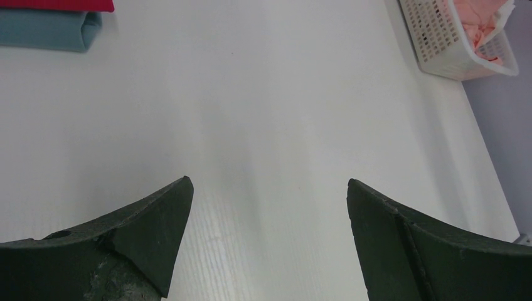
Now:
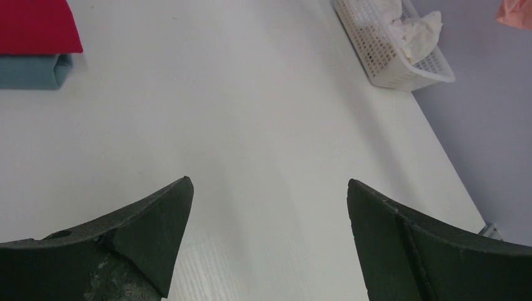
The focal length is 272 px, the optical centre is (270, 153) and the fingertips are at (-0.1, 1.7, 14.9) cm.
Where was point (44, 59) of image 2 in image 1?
[70, 17]
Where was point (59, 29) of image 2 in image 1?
out of view
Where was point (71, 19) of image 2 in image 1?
out of view
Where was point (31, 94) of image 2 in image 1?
[56, 56]
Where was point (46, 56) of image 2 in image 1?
[73, 14]
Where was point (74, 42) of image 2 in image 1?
[105, 1]
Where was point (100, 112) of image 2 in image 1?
[129, 82]
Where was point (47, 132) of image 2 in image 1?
[72, 101]
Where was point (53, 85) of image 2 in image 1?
[80, 47]
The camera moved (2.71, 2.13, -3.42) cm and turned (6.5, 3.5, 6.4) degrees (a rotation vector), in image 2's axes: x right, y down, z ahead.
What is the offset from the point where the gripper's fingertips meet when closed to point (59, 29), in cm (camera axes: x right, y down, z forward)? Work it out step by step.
In image 1: out of view, so can't triangulate
Depth ≈ 25.1 cm
Right of the camera ≈ -19.8 cm
Down from the camera ≈ -11.6 cm
From the fingertips = (right, down, depth) - fingertips = (-19.8, -11.6, 25.1) - (-0.1, 1.7, 14.9) = (-19.7, -13.3, 10.2) cm
Would the fingertips close on that exact spot? no
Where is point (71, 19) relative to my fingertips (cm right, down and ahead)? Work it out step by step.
In image 1: out of view, so can't triangulate
Depth ≈ 25.8 cm
Right of the camera ≈ -19.3 cm
Down from the camera ≈ -12.9 cm
From the fingertips = (right, down, depth) - fingertips = (-19.3, -12.9, 25.8) - (-0.1, 1.7, 14.9) = (-19.2, -14.6, 10.9) cm
Would the fingertips close on that exact spot? no
